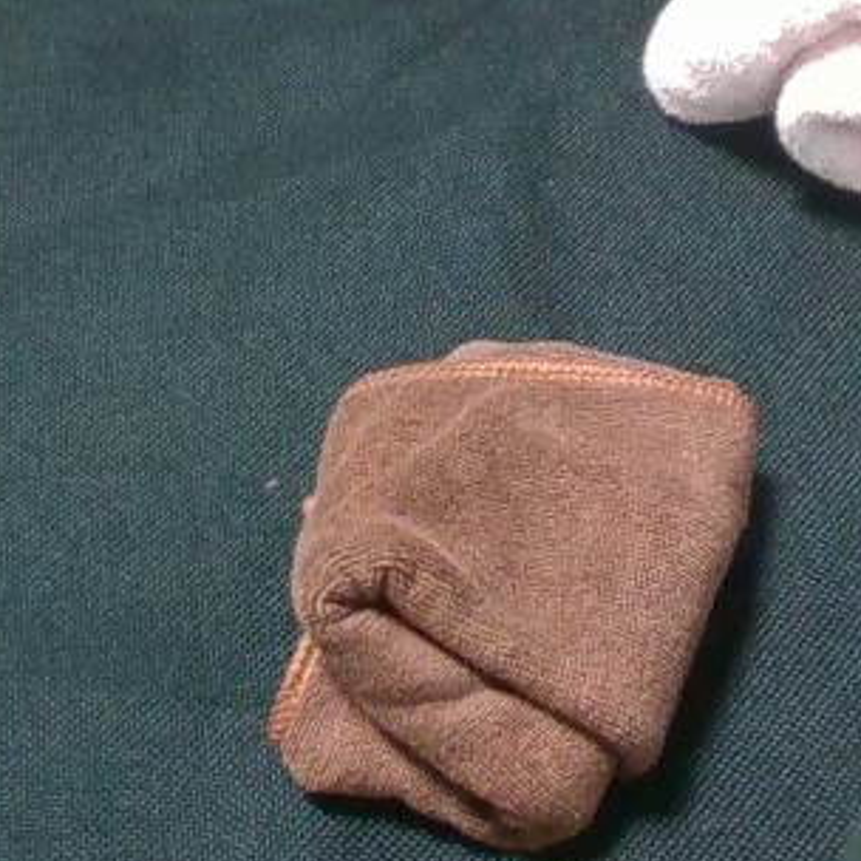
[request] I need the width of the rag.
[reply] 0.088 m
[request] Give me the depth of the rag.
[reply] 0.361 m
